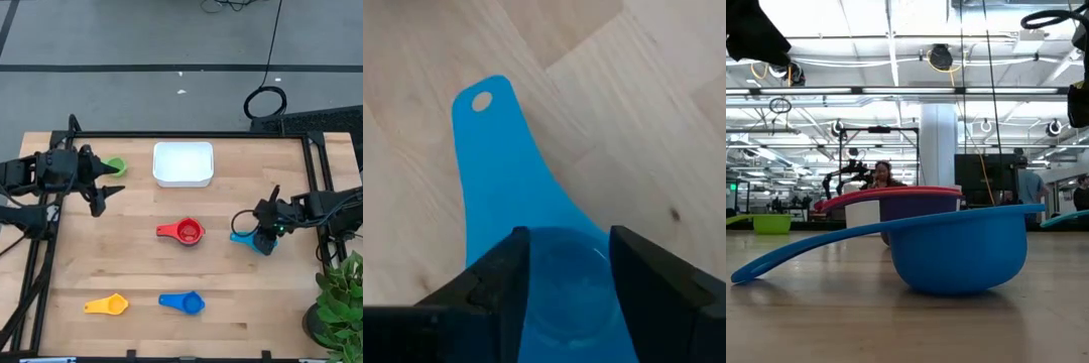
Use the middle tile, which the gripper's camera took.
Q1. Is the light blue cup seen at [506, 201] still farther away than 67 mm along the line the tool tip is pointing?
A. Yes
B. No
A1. B. No

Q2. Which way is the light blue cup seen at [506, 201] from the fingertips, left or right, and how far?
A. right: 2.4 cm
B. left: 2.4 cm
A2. B. left: 2.4 cm

